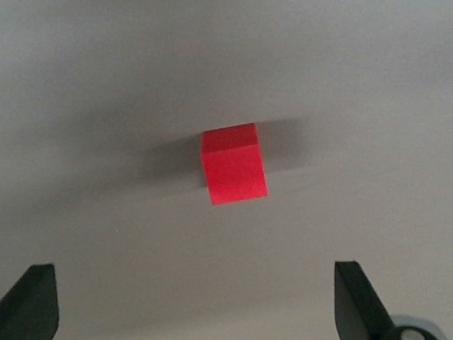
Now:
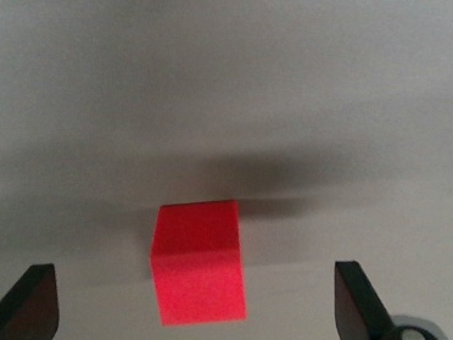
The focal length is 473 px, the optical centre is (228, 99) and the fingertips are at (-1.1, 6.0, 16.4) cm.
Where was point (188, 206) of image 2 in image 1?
[221, 130]
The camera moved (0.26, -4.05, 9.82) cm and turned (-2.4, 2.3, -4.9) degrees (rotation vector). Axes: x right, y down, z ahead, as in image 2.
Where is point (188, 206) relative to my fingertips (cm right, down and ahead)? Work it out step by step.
In image 1: (221, 130)
Lens distortion: small
Without the rotation = (221, 130) rotated by (2.4, -2.3, 4.9) degrees = (200, 109)
Shift in y = 109 - 206 = -97 px
Pixels from centre = 109 - 99 = 10 px
Depth = (focal length * move down - pixels from centre * move ahead) / shift = (473 * (-4.05) - 10 * 9.82) / (-97) = (-1915.65 - 98.2) / (-97) = -2013.85 / (-97) = 20.8 cm
Right of the camera = (x - centre x) * depth / focal length = (188 - 228) * 20.8 / 473 = -1.8 cm
Down from the camera = (y - centre y) * depth / focal length = (206 - 99) * 20.8 / 473 = 4.7 cm
Offset = (right, down, depth) - fingertips = (-1.8, 4.7, 20.8) - (-1.1, 6.0, 16.4) = (-0.7, -1.3, 4.4) cm
Is that point where the fingertips would close? no
